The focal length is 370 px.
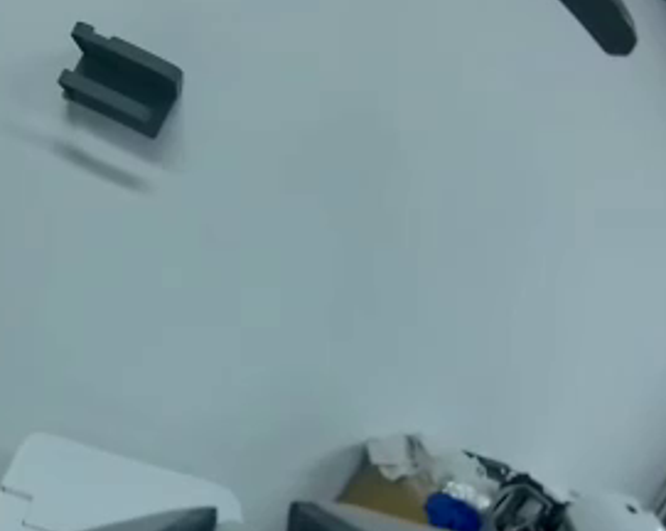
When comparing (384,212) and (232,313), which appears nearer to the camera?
(232,313)

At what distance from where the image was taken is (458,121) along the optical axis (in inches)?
30.19

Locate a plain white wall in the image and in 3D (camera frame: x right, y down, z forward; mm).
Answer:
(313, 70), at (-25, -349, 639)

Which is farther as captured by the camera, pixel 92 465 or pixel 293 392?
pixel 293 392

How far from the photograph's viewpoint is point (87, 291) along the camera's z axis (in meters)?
0.55

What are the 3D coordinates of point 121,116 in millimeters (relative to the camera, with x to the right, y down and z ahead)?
(-311, -241, 497)

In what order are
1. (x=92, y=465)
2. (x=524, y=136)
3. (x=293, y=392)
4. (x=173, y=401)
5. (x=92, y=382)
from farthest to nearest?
(x=524, y=136) > (x=293, y=392) > (x=173, y=401) > (x=92, y=382) > (x=92, y=465)

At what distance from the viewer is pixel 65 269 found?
533 millimetres

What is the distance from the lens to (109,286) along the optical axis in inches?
22.34

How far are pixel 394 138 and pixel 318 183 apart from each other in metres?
0.18

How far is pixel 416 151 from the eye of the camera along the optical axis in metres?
0.74

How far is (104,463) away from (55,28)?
0.75 m

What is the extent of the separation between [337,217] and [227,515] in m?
0.59

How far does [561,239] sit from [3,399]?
4.442ft

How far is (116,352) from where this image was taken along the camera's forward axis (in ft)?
1.93

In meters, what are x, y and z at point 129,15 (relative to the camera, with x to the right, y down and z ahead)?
(-0.311, -0.430, 0.507)

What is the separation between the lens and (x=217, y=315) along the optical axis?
25.66 inches

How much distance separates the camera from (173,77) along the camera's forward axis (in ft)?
1.57
